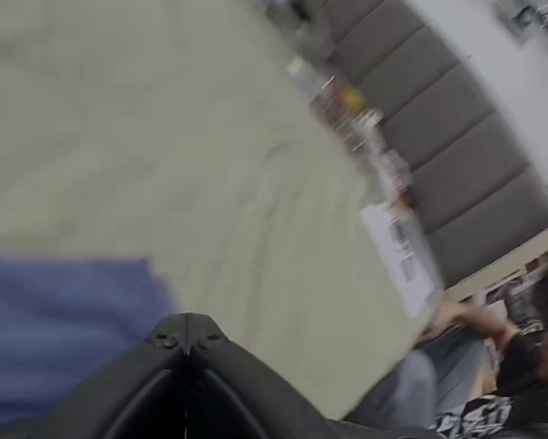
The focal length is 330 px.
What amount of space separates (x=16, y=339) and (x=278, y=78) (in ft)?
1.875

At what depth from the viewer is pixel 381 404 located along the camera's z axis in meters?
0.426

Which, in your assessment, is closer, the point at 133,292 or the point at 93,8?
the point at 133,292

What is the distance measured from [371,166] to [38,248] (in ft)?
2.230

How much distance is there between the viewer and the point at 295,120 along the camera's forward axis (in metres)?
0.531

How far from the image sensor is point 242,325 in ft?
0.831

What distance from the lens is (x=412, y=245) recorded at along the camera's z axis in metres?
0.707

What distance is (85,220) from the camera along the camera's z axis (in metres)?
0.185

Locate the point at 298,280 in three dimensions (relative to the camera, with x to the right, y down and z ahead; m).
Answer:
(0.026, 0.062, 0.337)

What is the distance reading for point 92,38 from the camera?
253 millimetres

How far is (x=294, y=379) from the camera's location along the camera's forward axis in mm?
272

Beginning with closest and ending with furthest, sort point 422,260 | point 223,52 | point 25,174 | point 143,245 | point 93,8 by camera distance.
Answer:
point 25,174 < point 143,245 < point 93,8 < point 223,52 < point 422,260

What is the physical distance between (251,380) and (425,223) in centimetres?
87.2

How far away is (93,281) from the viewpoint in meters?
0.161

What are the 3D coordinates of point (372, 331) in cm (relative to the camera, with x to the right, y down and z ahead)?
(13.3, 14.6, 41.2)

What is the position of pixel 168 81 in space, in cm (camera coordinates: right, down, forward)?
(-10.9, -14.8, 31.6)

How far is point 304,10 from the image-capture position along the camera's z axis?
0.912 m

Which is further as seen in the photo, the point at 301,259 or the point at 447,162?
the point at 447,162

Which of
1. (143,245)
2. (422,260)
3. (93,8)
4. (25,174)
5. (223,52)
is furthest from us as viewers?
(422,260)

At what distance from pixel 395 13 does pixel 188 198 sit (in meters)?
0.962

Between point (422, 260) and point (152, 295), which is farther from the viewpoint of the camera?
point (422, 260)

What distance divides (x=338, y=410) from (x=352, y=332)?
0.099 metres

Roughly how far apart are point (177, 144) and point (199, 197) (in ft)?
0.182
